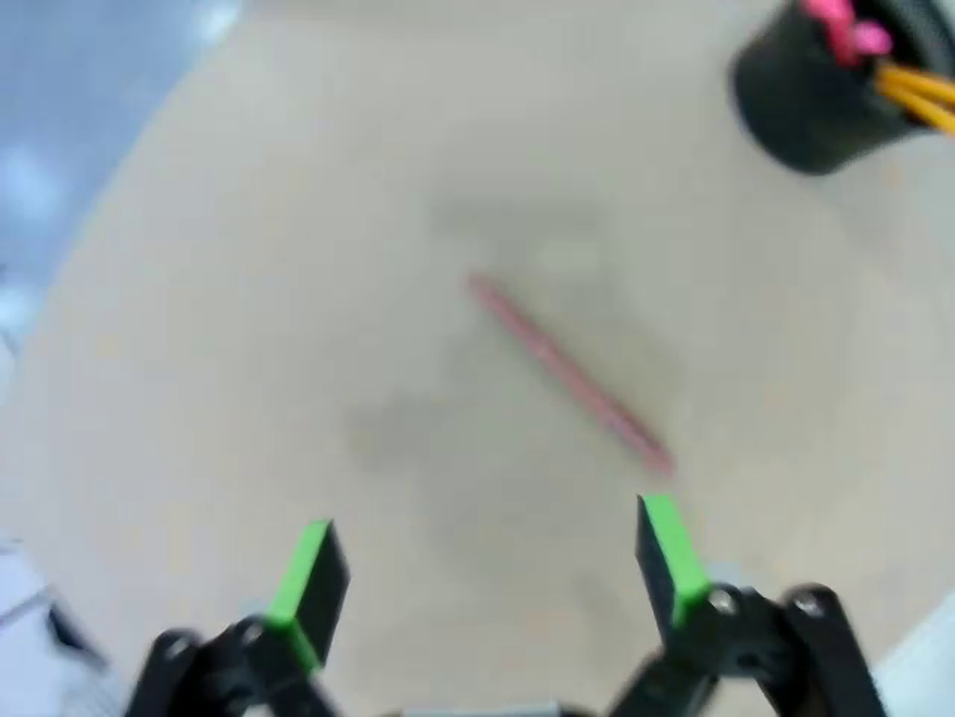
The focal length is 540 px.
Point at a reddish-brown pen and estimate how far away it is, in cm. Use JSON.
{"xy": [612, 414], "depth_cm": 26.0}
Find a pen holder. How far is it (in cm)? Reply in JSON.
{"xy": [813, 111], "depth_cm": 17.4}
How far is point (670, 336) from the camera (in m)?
0.26
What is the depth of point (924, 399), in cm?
24.2
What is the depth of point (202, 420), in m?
0.29
